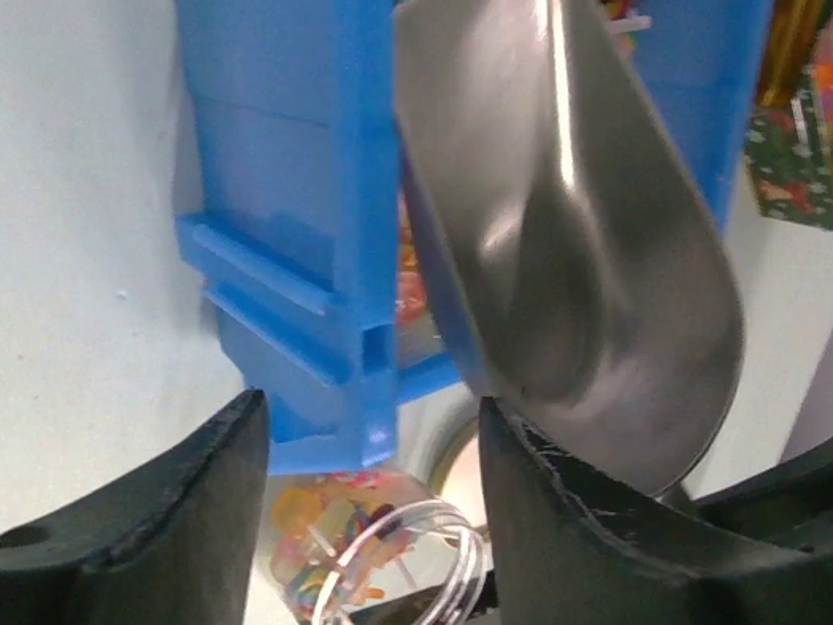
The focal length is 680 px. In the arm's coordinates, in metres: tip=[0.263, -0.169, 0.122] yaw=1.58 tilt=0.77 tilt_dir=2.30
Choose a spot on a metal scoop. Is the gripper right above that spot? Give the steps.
Metal scoop: pixel (584, 302)
Where the gripper would land: (328, 380)
Error right in the picture: about 0.086 m
Error up in the picture: about 0.002 m
Picture right, in the arm's axes = (cos(yaw), sin(yaw)) = (cos(1.58), sin(1.58)) = (-0.009, 1.000)
Picture up, in the arm's axes = (-sin(yaw), cos(yaw)) = (-1.000, -0.009)
Move = error right * picture right + error up * picture up = 0.086 * (-0.009, 1.000) + 0.002 * (-1.000, -0.009) = (-0.003, 0.086) m
Target = tip + move = (0.263, -0.169) + (-0.003, 0.086) = (0.260, -0.083) m
Length of the move = sqrt((-0.003)^2 + 0.086^2) = 0.086 m
Lined up (within 0.02 m)? 0.086 >= 0.02, so no
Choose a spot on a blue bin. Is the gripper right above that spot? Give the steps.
Blue bin: pixel (289, 240)
Where the gripper would land: (328, 380)
Error right in the picture: about 0.007 m (measured parallel to the ground, though from here the point appears left of the landing spot)
Error up in the picture: about 0.027 m
Picture right, in the arm's axes = (cos(yaw), sin(yaw)) = (cos(1.58), sin(1.58)) = (-0.009, 1.000)
Picture up, in the arm's axes = (-sin(yaw), cos(yaw)) = (-1.000, -0.009)
Move = error right * picture right + error up * picture up = 0.007 * (-0.009, 1.000) + 0.027 * (-1.000, -0.009) = (-0.027, 0.007) m
Target = tip + move = (0.263, -0.169) + (-0.027, 0.007) = (0.236, -0.162) m
Length of the move = sqrt((-0.027)^2 + 0.007^2) = 0.028 m
Lined up (within 0.02 m)? 0.028 >= 0.02, so no
